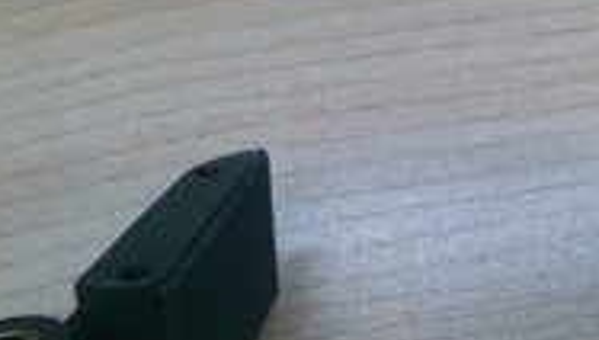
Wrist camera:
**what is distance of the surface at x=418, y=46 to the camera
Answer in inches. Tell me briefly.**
The camera sees the surface at x=418, y=46 at a depth of 5.1 inches.

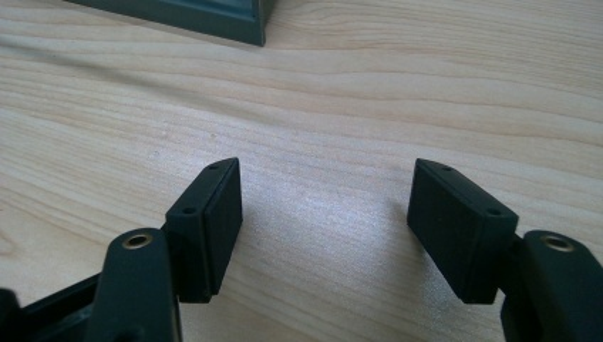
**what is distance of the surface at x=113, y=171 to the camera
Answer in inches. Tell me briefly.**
The camera sees the surface at x=113, y=171 at a depth of 4.5 inches.

